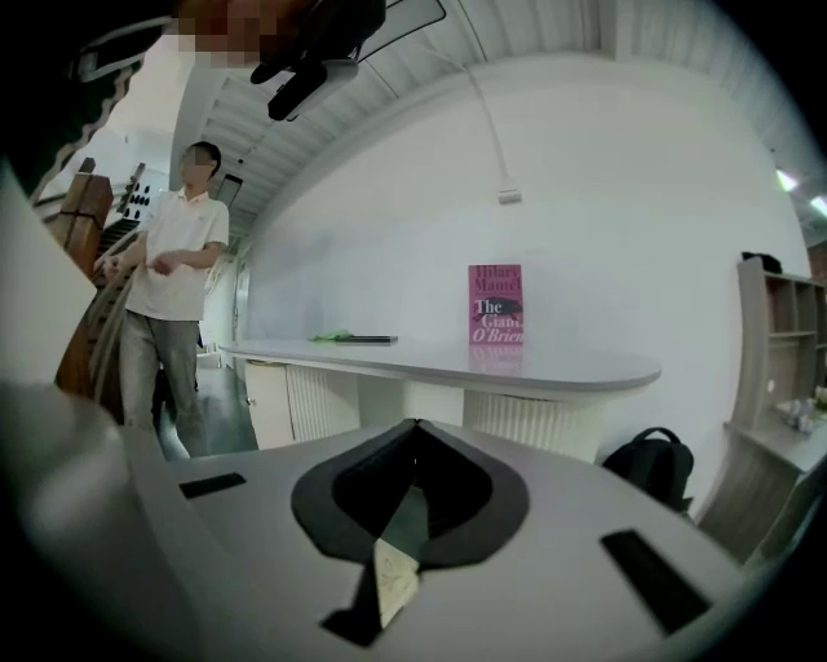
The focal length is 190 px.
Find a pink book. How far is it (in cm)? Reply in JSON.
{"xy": [495, 304], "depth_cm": 52.8}
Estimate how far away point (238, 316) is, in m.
2.19
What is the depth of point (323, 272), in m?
1.15
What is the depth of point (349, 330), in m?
1.00
